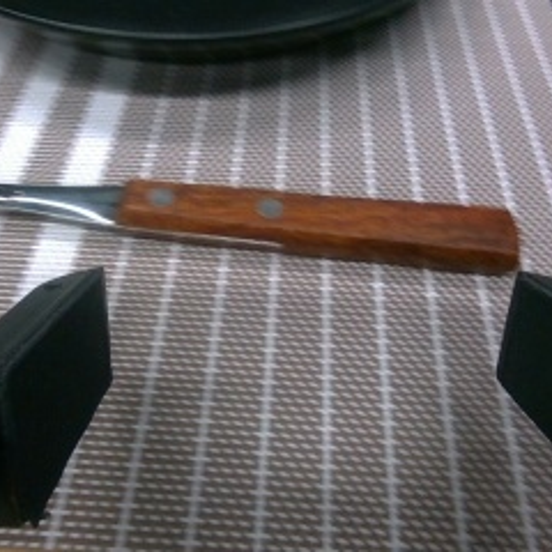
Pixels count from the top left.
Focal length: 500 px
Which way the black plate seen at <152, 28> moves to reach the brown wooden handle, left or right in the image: right.
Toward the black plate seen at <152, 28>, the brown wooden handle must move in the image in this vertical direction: up.
